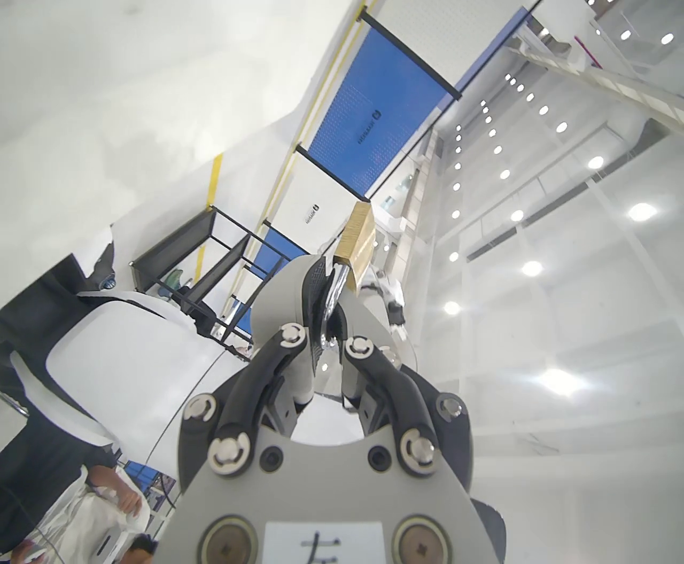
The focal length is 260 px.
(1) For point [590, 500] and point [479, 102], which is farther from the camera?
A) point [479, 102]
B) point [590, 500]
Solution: A) point [479, 102]
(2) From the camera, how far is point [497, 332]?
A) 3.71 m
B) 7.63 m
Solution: B) 7.63 m
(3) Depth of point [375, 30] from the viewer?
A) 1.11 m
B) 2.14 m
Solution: B) 2.14 m
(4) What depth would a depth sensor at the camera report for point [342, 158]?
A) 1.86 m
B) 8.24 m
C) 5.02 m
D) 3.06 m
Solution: D) 3.06 m
